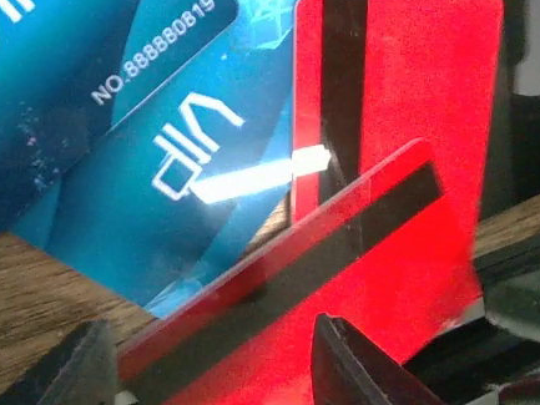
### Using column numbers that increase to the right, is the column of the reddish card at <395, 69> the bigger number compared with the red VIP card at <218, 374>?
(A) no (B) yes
B

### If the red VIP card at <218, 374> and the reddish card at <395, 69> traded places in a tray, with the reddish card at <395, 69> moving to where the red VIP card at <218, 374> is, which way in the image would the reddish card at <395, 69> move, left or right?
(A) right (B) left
B

